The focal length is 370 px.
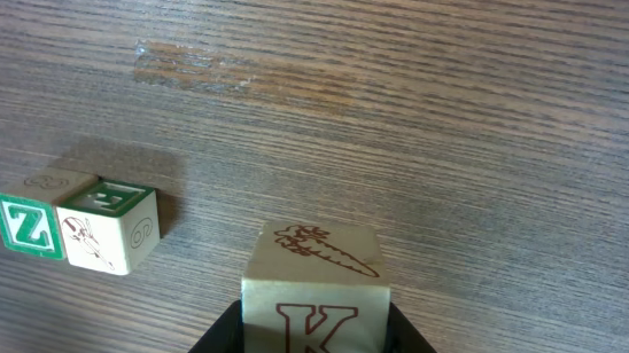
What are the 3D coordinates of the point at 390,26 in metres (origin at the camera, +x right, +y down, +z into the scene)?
(0.027, -0.053, 0.132)

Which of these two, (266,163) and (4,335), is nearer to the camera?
(266,163)

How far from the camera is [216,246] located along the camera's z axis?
0.184 metres

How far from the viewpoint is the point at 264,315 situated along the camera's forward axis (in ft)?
0.260

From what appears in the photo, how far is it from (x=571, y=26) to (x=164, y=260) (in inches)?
7.93

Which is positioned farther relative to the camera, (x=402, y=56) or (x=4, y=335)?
(x=4, y=335)

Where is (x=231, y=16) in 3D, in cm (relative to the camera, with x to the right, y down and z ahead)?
(-3.1, -6.0, 14.0)

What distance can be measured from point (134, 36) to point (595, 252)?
0.684ft

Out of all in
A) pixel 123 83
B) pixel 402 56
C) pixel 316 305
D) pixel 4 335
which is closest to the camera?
pixel 316 305

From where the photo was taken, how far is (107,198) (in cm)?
16.3

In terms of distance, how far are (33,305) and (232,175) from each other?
0.557ft

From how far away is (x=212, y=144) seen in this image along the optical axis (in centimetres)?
16.2

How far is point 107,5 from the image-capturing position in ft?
0.479

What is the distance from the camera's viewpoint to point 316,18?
0.443 ft

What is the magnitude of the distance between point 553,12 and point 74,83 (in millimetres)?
188

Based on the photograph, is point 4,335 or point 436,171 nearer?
point 436,171

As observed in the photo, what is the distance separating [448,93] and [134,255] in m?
0.148

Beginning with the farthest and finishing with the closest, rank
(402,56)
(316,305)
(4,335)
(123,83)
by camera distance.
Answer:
(4,335), (123,83), (402,56), (316,305)

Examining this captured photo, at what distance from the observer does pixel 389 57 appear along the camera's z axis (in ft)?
0.447

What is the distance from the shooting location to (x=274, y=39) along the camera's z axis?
14.0cm

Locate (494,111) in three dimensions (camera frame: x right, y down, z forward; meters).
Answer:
(0.066, -0.024, 0.137)

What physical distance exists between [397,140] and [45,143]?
16.4cm

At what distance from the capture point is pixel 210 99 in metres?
0.154
